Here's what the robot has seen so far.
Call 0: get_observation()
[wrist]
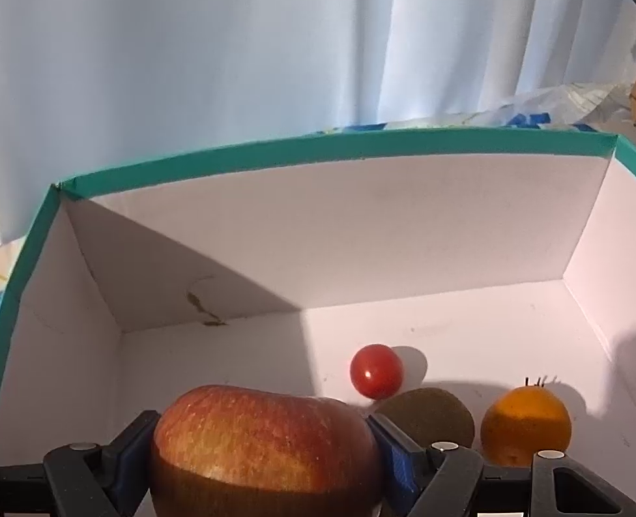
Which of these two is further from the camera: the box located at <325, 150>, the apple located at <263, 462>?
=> box
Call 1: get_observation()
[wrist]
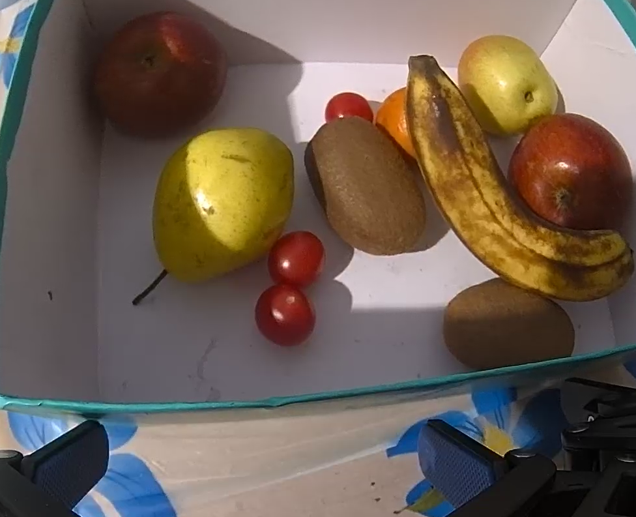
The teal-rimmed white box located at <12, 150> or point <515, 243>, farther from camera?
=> point <515, 243>
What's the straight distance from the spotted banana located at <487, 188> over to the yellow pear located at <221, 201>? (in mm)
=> 114
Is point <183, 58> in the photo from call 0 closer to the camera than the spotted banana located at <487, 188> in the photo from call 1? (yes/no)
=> No
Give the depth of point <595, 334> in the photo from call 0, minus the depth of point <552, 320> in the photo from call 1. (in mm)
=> 53
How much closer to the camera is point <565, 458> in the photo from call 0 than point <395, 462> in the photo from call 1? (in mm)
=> 121
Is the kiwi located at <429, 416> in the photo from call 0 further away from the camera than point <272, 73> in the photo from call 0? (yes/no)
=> No
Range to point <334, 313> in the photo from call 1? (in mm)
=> 229
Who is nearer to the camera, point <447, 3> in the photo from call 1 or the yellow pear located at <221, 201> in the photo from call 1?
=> yellow pear located at <221, 201> in the photo from call 1
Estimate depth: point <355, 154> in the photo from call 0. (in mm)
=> 210
